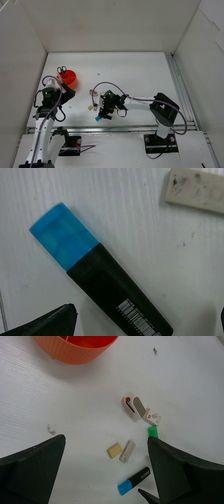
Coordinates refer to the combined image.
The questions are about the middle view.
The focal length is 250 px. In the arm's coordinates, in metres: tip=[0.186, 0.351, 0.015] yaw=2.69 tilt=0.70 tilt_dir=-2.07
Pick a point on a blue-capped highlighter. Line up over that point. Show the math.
Blue-capped highlighter: pixel (101, 289)
Spot straight below the gripper: (147, 309)
Error right in the picture ≈ -0.026 m
Error up in the picture ≈ 0.013 m
Picture right, in the arm's axes = (cos(yaw), sin(yaw)) = (cos(2.69), sin(2.69)) = (-0.900, 0.436)
Picture up, in the arm's axes = (-sin(yaw), cos(yaw)) = (-0.436, -0.900)
Move = error right · picture right + error up · picture up = -0.026 · (-0.900, 0.436) + 0.013 · (-0.436, -0.900) = (0.018, -0.023) m
Goal = tip + move = (0.186, 0.351) + (0.018, -0.023) = (0.204, 0.328) m
Distance to move = √(0.018² + (-0.023)²) = 0.029 m
Lined up before the move (within 0.02 m)? 0.029 ≥ 0.02, so no
